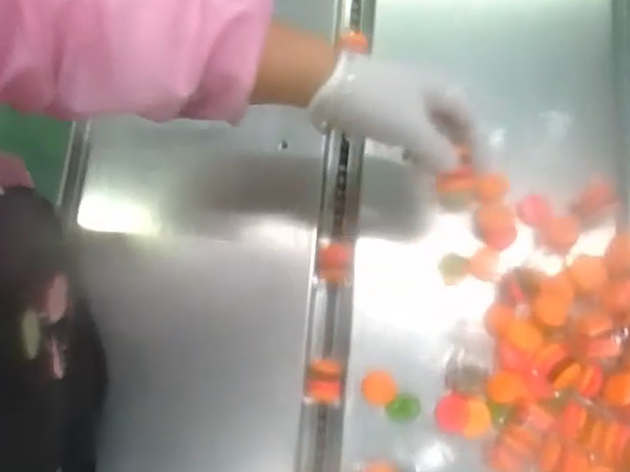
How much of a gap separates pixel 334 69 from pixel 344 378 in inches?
9.97

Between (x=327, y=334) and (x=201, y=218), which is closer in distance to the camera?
(x=327, y=334)

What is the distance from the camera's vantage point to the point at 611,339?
20.31 inches

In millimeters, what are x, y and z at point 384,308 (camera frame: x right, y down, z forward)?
(62, 65, 597)

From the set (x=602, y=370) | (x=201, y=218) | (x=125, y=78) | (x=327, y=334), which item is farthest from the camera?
(x=201, y=218)

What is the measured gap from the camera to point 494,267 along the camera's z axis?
1.900 feet

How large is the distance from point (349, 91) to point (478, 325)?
234mm

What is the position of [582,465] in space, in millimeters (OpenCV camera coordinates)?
(208, 179, 520)

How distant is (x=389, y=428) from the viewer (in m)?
0.545

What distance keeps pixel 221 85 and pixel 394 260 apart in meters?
0.257

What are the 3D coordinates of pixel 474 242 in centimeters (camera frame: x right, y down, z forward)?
(14.0, 0.6, 59.1)

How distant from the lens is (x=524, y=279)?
0.565m

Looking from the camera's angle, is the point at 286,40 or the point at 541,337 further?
the point at 541,337

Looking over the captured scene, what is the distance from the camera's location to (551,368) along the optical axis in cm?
52.7

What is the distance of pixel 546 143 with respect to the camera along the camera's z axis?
667 millimetres

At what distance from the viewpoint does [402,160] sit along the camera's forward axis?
608 millimetres

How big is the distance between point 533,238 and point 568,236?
0.091ft

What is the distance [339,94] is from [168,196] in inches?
10.06

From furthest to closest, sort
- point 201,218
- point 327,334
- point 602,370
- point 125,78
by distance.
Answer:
point 201,218 → point 327,334 → point 602,370 → point 125,78

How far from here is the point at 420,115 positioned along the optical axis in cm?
46.3

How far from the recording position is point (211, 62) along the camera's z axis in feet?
1.336

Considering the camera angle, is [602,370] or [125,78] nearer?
[125,78]

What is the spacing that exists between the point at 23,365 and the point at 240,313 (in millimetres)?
343
